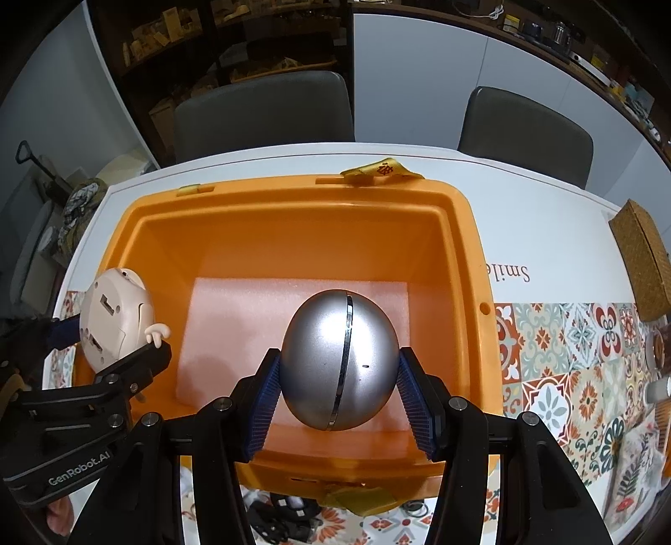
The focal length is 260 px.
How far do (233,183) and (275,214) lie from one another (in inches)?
1.62

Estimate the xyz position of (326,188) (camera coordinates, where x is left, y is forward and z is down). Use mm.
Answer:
(9, 167, -68)

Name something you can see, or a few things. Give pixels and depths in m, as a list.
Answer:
- orange bin [466, 268]: 0.140 m

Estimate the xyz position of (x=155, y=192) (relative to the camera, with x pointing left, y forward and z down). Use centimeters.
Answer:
(36.6, 39.4, -19.2)

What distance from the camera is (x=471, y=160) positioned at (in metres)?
0.387

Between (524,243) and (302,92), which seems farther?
(302,92)

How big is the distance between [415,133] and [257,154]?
0.586m

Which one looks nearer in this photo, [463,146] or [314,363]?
[314,363]

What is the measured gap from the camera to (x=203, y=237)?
21.0 centimetres

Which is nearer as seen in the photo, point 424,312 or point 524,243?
point 424,312

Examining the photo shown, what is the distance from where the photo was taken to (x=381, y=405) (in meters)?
0.105

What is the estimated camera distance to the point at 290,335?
0.108m

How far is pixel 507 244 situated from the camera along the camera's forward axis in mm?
313

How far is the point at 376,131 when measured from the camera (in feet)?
2.381

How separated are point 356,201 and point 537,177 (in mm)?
477

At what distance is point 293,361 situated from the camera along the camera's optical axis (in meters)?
0.101

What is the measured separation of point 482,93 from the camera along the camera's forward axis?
1.011ft

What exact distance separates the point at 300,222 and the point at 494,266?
25.9 centimetres
